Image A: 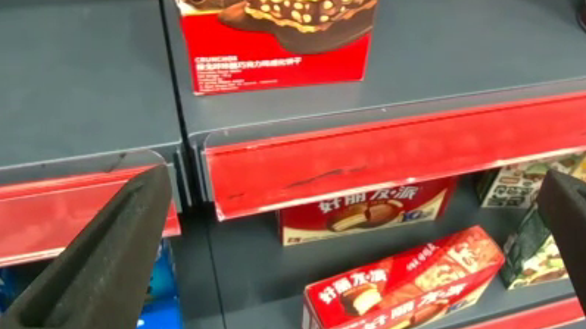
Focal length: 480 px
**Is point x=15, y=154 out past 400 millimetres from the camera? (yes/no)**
No.

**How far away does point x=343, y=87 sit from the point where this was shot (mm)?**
204

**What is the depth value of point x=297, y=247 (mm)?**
470

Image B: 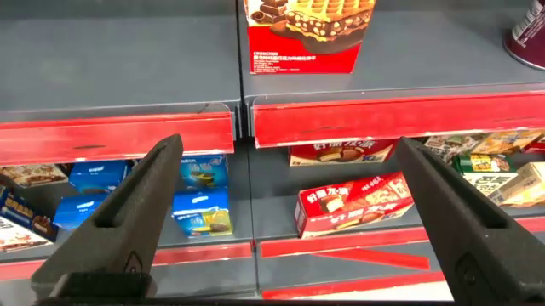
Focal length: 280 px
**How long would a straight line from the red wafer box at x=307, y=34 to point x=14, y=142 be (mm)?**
192

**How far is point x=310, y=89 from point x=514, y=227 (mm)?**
131

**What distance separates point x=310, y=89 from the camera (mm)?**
184

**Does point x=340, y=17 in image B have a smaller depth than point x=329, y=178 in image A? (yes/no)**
Yes.

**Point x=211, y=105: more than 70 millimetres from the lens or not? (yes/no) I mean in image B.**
Yes.

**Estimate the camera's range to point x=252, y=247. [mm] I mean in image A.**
469

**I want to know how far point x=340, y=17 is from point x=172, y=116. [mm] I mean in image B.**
117

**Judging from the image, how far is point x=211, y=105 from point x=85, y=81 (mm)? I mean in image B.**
87

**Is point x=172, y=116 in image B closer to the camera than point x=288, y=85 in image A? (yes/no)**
Yes.

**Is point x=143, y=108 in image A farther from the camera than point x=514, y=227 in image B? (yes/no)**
Yes.

